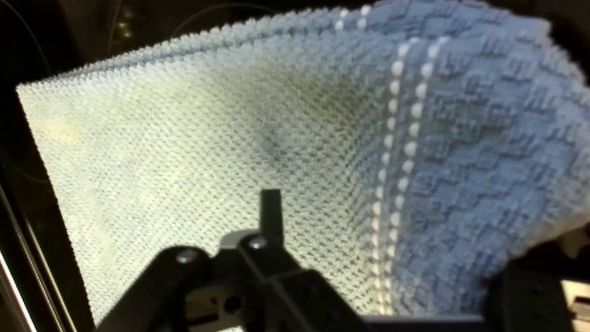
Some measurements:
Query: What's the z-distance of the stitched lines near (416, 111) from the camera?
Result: Somewhere near 13 centimeters.
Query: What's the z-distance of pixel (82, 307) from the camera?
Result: Somewhere near 46 centimeters.
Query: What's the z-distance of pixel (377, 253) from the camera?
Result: Somewhere near 15 centimeters.
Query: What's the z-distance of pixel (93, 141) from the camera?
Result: Somewhere near 28 centimeters.
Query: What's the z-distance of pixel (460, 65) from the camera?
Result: Somewhere near 12 centimeters.
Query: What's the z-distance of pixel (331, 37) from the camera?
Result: Somewhere near 15 centimeters.
